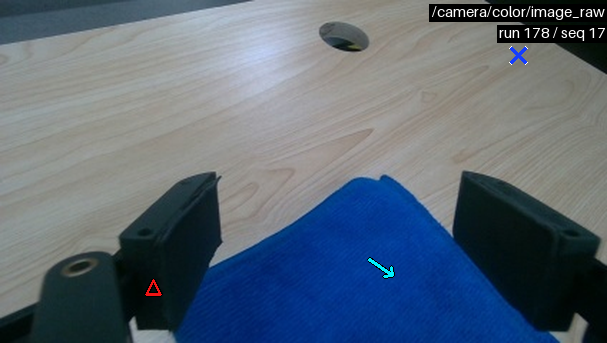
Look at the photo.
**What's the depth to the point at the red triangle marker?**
About 0.065 metres.

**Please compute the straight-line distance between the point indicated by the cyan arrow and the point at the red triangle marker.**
About 0.130 metres.

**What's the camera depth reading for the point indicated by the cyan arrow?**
About 0.164 metres.

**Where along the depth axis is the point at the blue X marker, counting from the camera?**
About 0.338 metres.

